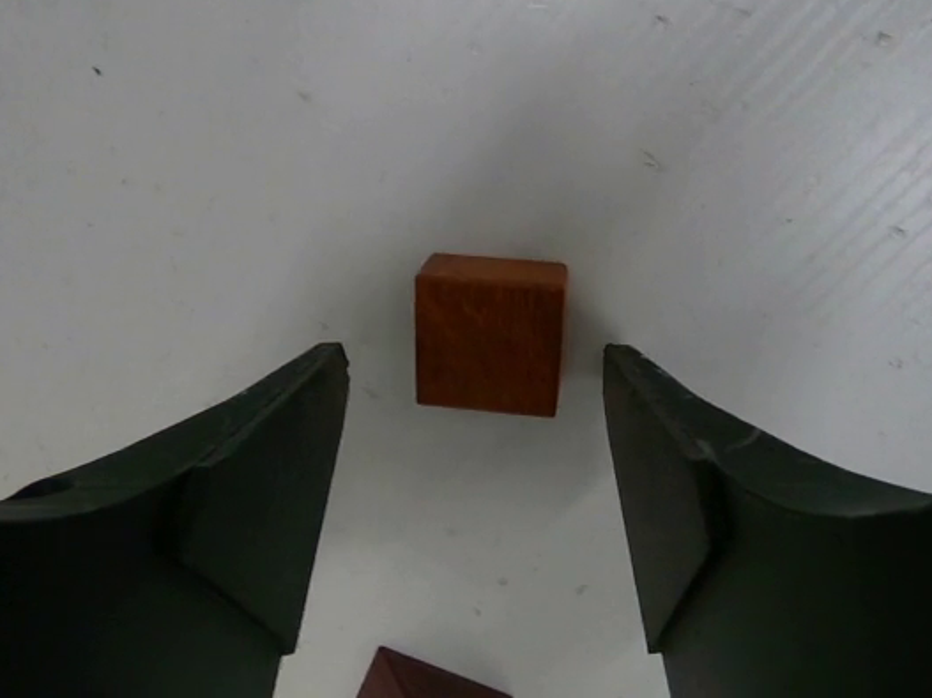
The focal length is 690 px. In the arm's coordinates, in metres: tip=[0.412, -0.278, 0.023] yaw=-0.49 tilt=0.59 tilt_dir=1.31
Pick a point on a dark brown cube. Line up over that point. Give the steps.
Dark brown cube: pixel (395, 670)
Going straight down, the gripper lands at: (469, 359)
Offset right in the image ~ -0.024 m
Offset up in the image ~ -0.098 m
Image right, in the arm's axes = (cos(yaw), sin(yaw)) = (cos(-0.49), sin(-0.49)) = (0.882, -0.471)
Image up, in the arm's axes = (-sin(yaw), cos(yaw)) = (0.471, 0.882)
Move = offset right * image right + offset up * image up = -0.024 * (0.882, -0.471) + (-0.098) * (0.471, 0.882) = (-0.067, -0.075) m
Goal = tip + move = (0.412, -0.278) + (-0.067, -0.075) = (0.345, -0.353) m
Length of the move = sqrt((-0.067)**2 + (-0.075)**2) = 0.101 m
Already lined up (within 0.02 m)? 0.101 >= 0.02, so no
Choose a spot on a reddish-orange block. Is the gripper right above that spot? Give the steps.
Reddish-orange block: pixel (488, 313)
Going straight down, the gripper lands at: (469, 359)
Offset right in the image ~ 0.006 m
Offset up in the image ~ 0.014 m
Image right, in the arm's axes = (cos(yaw), sin(yaw)) = (cos(-0.49), sin(-0.49)) = (0.882, -0.471)
Image up, in the arm's axes = (-sin(yaw), cos(yaw)) = (0.471, 0.882)
Move = offset right * image right + offset up * image up = 0.006 * (0.882, -0.471) + 0.014 * (0.471, 0.882) = (0.012, 0.010) m
Goal = tip + move = (0.412, -0.278) + (0.012, 0.010) = (0.424, -0.268) m
Length of the move = sqrt(0.012**2 + 0.010**2) = 0.016 m
Lined up (within 0.02 m)? 0.016 < 0.02, so yes
